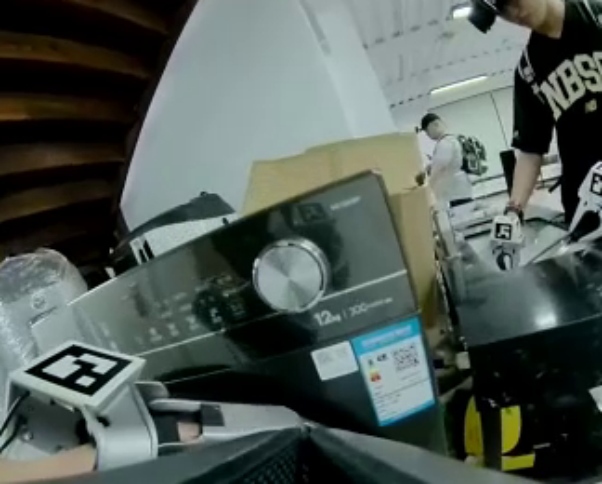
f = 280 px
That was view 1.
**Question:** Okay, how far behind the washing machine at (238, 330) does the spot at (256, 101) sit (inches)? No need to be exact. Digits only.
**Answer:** 45

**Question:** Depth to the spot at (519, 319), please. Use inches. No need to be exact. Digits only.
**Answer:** 15

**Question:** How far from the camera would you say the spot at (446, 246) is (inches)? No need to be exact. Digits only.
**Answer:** 33

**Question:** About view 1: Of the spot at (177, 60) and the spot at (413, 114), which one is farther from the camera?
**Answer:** spot at (413, 114)

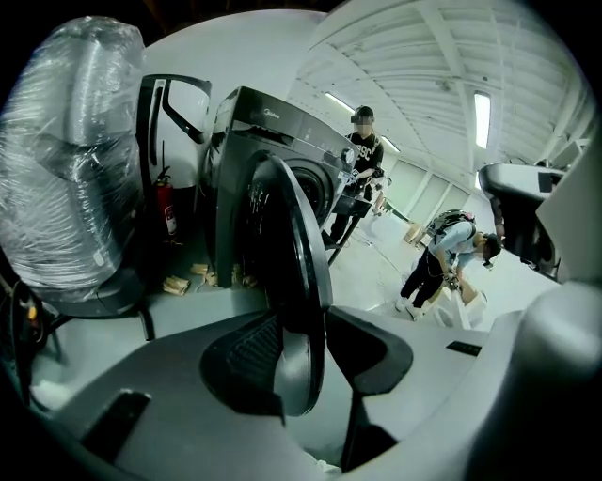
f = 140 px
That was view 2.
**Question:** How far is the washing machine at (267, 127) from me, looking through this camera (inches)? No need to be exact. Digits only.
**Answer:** 13

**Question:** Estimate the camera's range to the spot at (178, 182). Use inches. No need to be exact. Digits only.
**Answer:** 31

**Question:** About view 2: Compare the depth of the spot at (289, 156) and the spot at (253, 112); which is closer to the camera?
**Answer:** spot at (253, 112)

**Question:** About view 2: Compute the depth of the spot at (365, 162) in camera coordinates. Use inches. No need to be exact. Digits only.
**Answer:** 50

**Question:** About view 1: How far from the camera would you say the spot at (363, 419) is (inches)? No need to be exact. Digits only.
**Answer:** 10

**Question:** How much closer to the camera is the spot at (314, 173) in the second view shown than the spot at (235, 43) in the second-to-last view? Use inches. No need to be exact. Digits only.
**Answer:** 33

